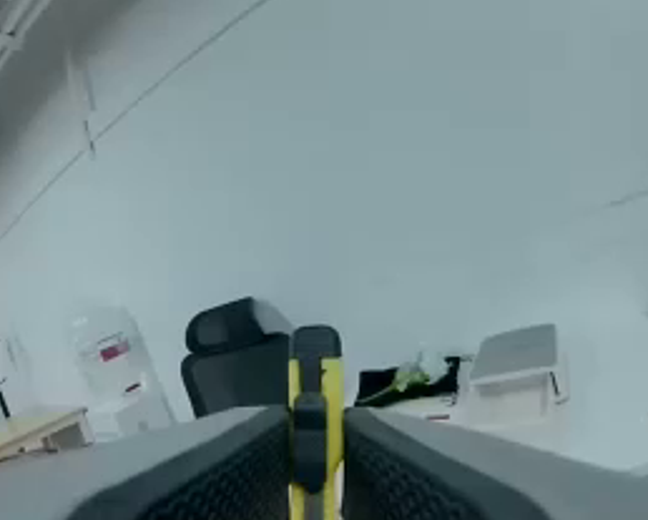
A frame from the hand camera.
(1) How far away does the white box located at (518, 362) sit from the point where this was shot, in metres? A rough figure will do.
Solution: 0.8
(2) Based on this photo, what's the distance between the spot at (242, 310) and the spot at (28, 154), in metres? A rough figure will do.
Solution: 1.9
